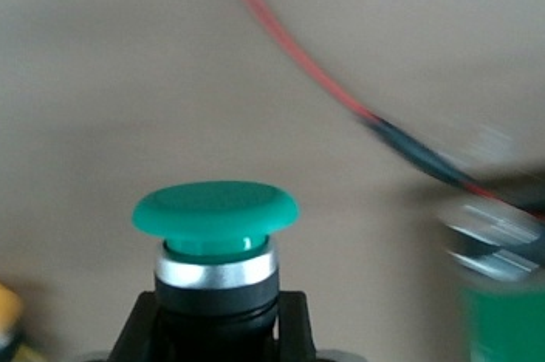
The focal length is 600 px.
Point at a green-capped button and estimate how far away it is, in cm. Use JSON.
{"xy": [209, 220], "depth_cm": 12.7}
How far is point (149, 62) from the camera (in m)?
0.286
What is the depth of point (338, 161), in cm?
29.6
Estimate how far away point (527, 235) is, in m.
0.236
